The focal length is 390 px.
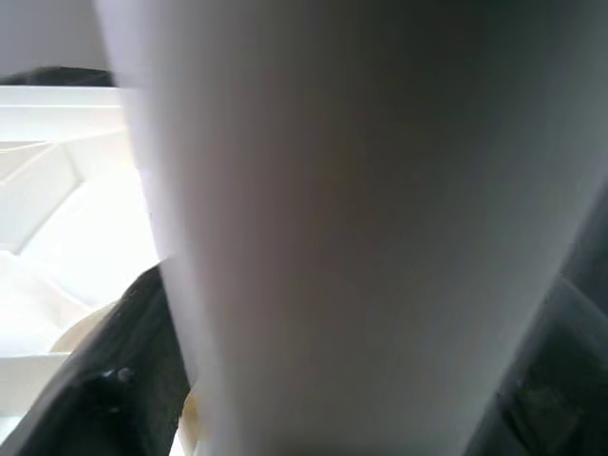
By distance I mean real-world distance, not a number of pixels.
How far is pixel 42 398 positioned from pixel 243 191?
0.044 metres

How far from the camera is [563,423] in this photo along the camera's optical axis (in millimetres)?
61

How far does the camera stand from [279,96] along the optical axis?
0.048 metres

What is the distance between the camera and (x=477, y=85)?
0.045 m

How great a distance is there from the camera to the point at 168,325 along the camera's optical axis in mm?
65

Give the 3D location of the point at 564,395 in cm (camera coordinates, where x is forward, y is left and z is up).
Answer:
(6.1, -4.1, -2.7)

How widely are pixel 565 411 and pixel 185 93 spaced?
7.5cm

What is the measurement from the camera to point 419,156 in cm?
4.8

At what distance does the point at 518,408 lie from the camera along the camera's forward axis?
0.220 feet

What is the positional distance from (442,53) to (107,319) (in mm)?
64

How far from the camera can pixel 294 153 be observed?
4.9cm

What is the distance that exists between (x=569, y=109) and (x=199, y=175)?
5.2cm

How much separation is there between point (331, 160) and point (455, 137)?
0.051 feet

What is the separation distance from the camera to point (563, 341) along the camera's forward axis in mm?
62

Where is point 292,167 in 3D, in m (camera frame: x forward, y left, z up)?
(0.050, 0.002, 0.007)

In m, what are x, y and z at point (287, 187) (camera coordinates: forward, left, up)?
(0.051, 0.002, 0.005)

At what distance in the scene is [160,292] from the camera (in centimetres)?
6.8
